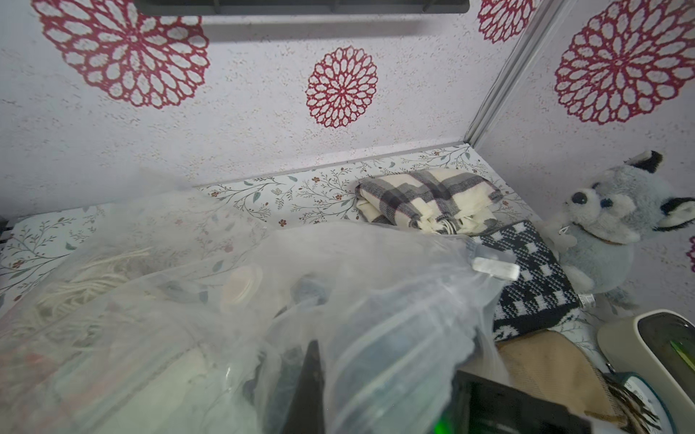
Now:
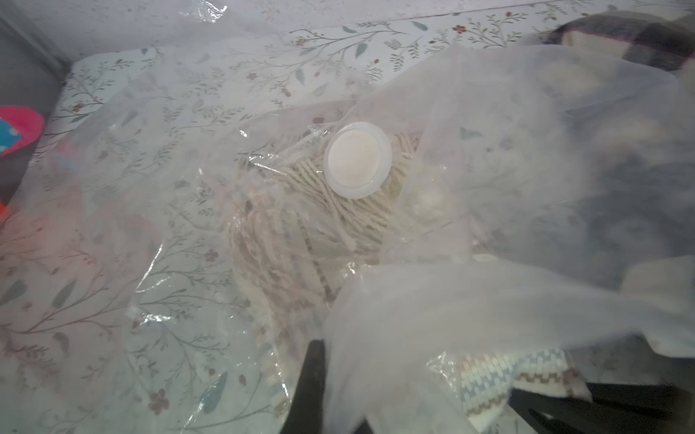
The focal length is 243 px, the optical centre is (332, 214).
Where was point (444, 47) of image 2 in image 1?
[307, 191]
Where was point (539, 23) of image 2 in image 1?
[358, 174]
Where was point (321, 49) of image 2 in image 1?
[229, 198]
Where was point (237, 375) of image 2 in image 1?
out of view
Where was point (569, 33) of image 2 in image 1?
[361, 190]
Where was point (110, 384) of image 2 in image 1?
out of view
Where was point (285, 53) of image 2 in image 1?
[204, 203]
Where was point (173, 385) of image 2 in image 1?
out of view
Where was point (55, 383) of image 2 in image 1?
out of view
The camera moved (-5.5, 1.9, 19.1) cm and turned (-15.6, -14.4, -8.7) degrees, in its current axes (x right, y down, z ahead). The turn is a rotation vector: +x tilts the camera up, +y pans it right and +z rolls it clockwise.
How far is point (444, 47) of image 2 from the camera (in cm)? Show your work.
In image 1: (307, 191)
Lens distortion: small, but non-square pixels can throw off triangulation
Depth ~ 33.4 cm
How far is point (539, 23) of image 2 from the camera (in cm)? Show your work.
In image 1: (358, 174)
Lens distortion: small, but non-square pixels can throw off triangulation
Depth ~ 33.8 cm
